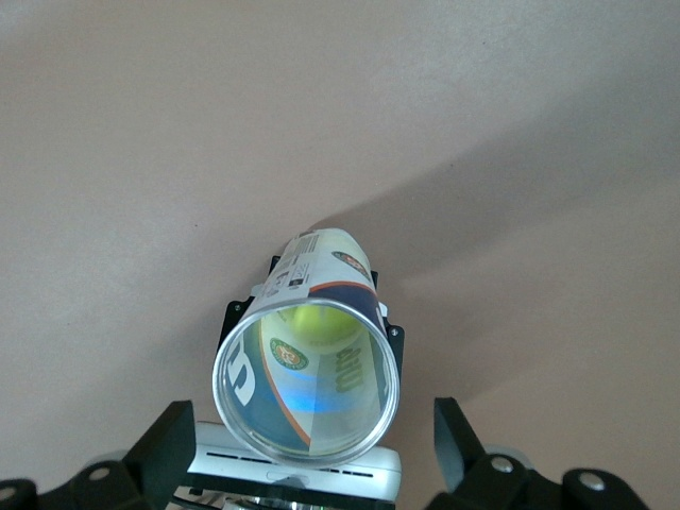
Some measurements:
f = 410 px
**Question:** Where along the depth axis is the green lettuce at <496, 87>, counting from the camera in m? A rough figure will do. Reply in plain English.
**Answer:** I don't see any green lettuce in this image.

**Question:** How far does the can at <306, 389> sit from the spot at <251, 209> in m? A rough figure will do. Reply in plain English.
**Answer:** I get 0.20 metres.

